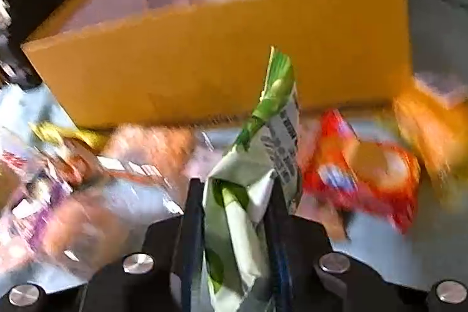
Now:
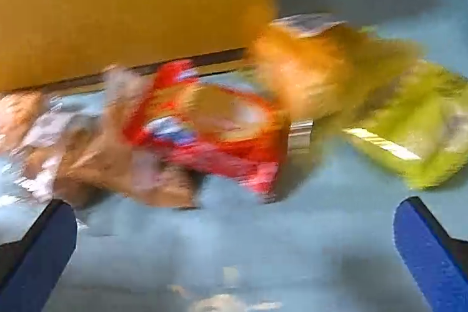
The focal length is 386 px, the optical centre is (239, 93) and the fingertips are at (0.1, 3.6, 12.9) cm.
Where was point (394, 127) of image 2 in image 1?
out of view
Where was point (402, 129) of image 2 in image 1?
out of view
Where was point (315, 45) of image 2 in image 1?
[454, 110]
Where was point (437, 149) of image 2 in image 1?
out of view
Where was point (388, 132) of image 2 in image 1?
out of view
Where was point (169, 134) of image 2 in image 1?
[335, 182]
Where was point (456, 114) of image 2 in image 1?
out of view
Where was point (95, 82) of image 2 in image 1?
[241, 120]
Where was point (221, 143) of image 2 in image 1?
[377, 191]
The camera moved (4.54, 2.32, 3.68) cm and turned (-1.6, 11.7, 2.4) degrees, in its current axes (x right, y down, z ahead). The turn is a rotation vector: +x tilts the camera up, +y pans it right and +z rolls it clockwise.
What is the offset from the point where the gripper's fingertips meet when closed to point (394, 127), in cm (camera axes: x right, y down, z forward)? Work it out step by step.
Same point in image 1: out of view, so can't triangulate
Estimated depth: about 18.3 cm
Right of the camera: about 7.8 cm
Down from the camera: about 1.7 cm
Offset = (right, down, depth) - fingertips = (7.8, 1.7, 18.3) - (0.1, 3.6, 12.9) = (7.7, -1.9, 5.4) cm
If I closed now, would that point be between the fingertips? no
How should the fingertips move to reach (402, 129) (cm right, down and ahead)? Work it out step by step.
Same point in image 1: out of view, so can't triangulate
Estimated depth: about 18.0 cm
Right of the camera: about 8.1 cm
Down from the camera: about 1.8 cm
Offset = (right, down, depth) - fingertips = (8.1, 1.8, 18.0) - (0.1, 3.6, 12.9) = (8.0, -1.8, 5.1) cm
If I closed now, would that point be between the fingertips? no
